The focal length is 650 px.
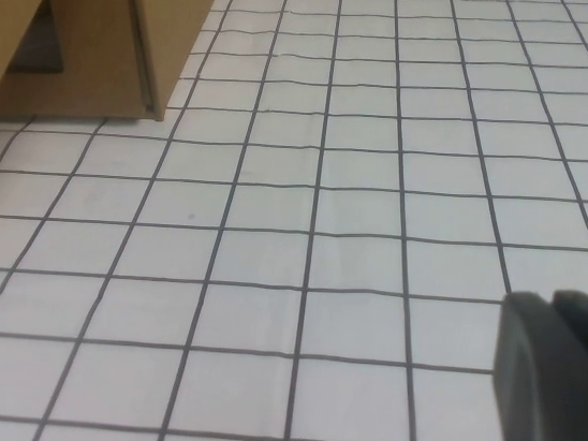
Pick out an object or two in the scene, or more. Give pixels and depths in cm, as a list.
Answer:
- box (126, 25): 37.6 cm

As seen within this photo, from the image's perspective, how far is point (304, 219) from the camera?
0.339 m

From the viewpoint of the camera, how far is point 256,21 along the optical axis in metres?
0.520

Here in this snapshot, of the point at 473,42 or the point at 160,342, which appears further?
the point at 473,42

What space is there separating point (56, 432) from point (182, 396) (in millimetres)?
49

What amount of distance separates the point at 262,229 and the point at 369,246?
56 millimetres

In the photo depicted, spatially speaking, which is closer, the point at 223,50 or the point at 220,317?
the point at 220,317

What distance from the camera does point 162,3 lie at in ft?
1.354

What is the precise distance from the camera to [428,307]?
29.1 cm

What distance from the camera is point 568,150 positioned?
1.225 ft

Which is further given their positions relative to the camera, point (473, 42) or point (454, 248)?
point (473, 42)

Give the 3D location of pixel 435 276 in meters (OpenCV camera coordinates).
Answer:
(0.066, 0.026, 0.305)

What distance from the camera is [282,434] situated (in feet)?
0.812

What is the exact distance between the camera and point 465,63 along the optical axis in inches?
17.91

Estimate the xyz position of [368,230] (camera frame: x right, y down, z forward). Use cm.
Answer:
(3.8, 0.5, 33.1)

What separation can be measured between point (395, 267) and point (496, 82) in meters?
0.191

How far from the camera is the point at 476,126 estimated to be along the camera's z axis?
396mm

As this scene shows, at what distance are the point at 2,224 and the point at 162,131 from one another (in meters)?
0.110
